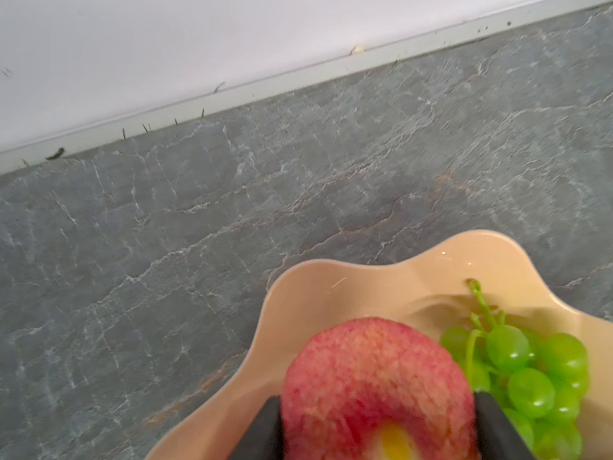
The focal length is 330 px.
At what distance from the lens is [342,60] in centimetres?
28.5

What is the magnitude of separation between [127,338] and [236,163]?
13.1 cm

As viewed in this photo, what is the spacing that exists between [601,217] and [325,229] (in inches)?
7.74

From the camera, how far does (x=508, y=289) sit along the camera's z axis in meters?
0.152

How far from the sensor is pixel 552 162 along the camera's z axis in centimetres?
22.0

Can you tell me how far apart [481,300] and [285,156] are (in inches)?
6.75

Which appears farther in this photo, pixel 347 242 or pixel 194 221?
pixel 194 221

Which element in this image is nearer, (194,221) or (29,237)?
(194,221)

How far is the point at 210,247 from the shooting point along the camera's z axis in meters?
0.251

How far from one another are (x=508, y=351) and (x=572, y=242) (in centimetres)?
12.4

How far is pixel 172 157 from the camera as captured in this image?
0.921 feet

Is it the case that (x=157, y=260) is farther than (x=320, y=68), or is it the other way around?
(x=320, y=68)

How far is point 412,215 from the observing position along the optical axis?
229 mm

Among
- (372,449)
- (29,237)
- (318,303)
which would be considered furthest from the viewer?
(29,237)

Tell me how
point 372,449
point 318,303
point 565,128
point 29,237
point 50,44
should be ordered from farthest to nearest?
point 29,237, point 50,44, point 565,128, point 318,303, point 372,449

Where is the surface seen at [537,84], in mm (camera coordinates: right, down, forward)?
(189, -112, 242)

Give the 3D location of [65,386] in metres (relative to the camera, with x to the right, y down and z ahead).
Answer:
(-0.145, 0.090, 0.240)

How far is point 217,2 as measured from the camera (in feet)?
0.807

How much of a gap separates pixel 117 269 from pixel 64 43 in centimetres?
14.4

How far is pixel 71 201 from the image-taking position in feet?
0.932

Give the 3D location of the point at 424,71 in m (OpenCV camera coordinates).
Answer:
(0.100, -0.124, 0.265)

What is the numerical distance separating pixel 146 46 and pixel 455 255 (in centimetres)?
25.5

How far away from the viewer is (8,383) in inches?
9.76
